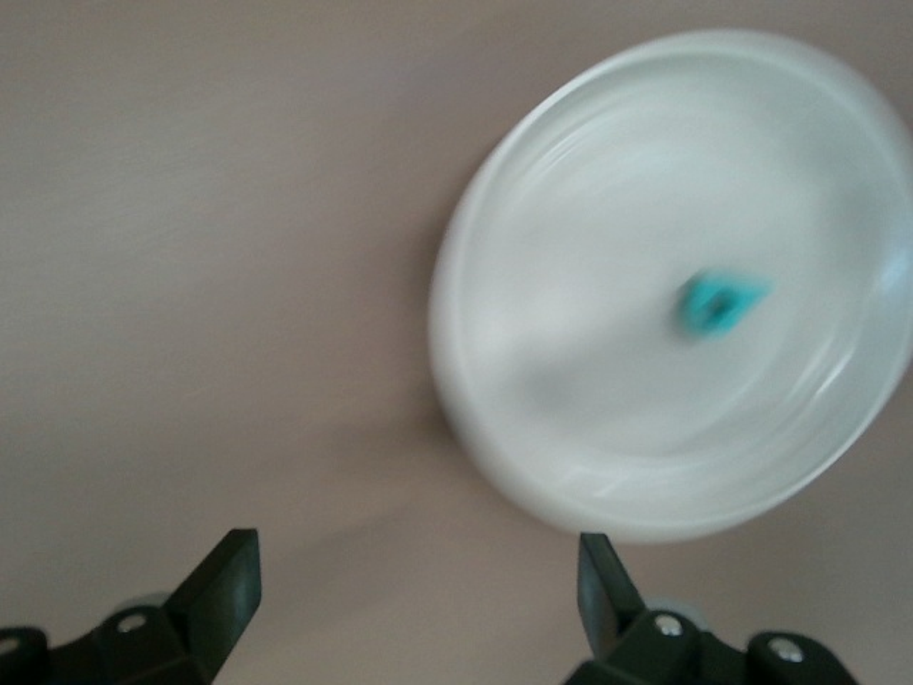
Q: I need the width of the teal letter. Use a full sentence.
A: A grasp on the teal letter requires a jaw opening of about 1.3 inches.
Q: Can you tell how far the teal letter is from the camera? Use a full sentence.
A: The estimated depth of the teal letter from the camera is 9.3 inches.
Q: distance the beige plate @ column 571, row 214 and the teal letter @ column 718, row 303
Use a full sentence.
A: distance from the beige plate to the teal letter is roughly 3.0 inches
